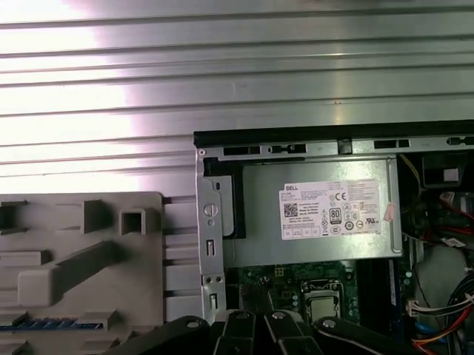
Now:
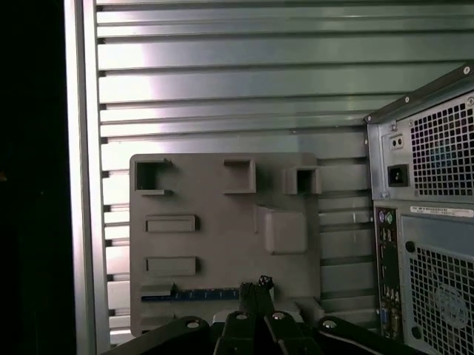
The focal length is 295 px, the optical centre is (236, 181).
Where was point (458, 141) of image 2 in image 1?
hidden
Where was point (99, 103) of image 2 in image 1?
out of view
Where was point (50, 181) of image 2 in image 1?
hidden
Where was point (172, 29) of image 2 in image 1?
[32, 77]
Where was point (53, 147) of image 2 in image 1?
hidden
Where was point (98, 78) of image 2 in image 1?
out of view
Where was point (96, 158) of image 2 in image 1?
out of view
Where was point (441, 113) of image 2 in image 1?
hidden
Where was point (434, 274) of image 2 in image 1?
hidden
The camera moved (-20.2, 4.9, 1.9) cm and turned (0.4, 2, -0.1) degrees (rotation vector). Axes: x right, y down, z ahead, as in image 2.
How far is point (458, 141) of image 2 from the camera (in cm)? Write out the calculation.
In image 1: hidden, so can't triangulate
Estimated depth ≈ 23.4 cm
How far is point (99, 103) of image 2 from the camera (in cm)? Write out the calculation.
In image 1: out of view, so can't triangulate
Estimated depth ≈ 34.2 cm
